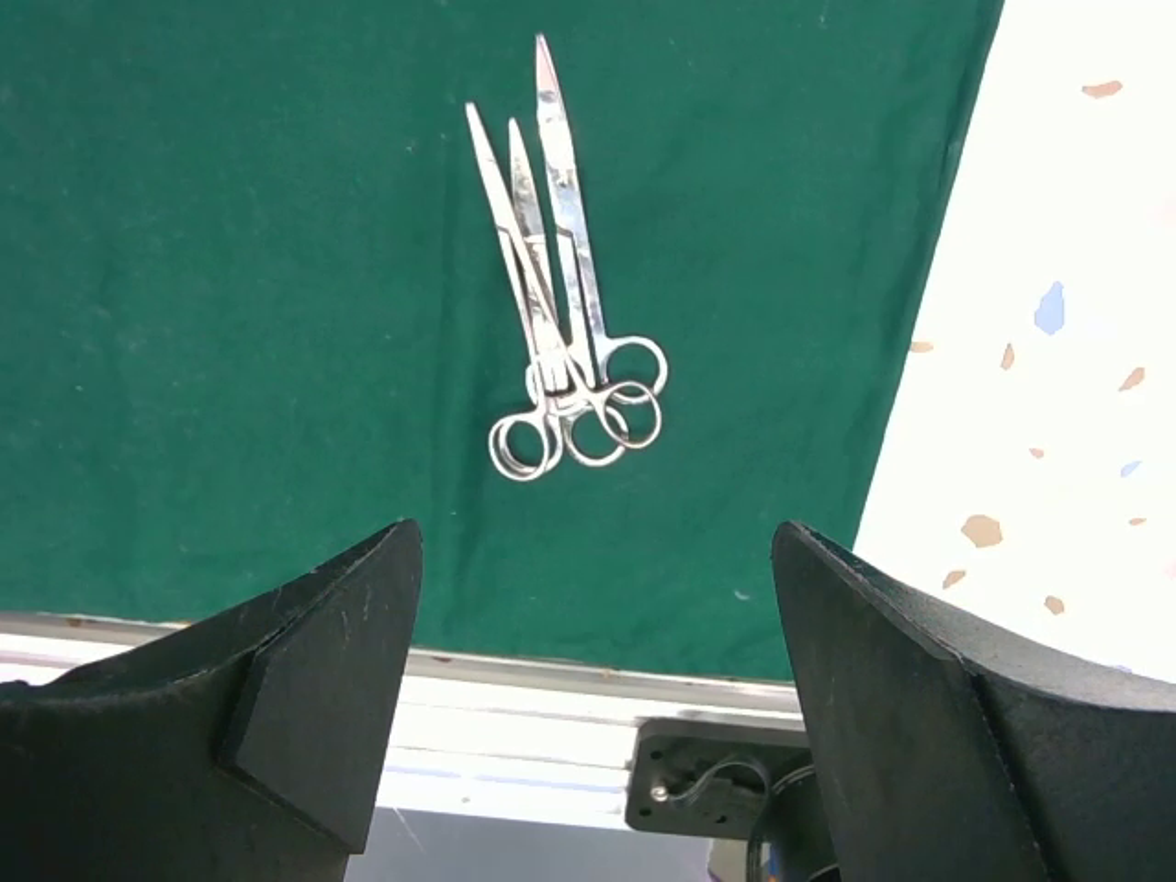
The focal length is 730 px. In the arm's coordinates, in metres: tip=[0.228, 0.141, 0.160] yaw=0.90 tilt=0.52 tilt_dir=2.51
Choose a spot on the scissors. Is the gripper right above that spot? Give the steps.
Scissors: pixel (561, 377)
Spot straight below the gripper: (606, 370)
Gap right in the picture ≈ -0.018 m
Gap up in the picture ≈ -0.004 m
Picture right, in the arm's axes = (cos(yaw), sin(yaw)) = (cos(0.90), sin(0.90)) = (0.622, 0.783)
Picture up, in the arm's axes = (-sin(yaw), cos(yaw)) = (-0.783, 0.622)
Move = gap right × picture right + gap up × picture up = -0.018 × (0.622, 0.783) + (-0.004) × (-0.783, 0.622) = (-0.008, -0.017) m
Goal = tip + move = (0.228, 0.141) + (-0.008, -0.017) = (0.220, 0.124) m
Length of the move = √((-0.008)² + (-0.017)²) = 0.019 m
Lined up (within 0.02 m)? 0.019 < 0.02, so yes
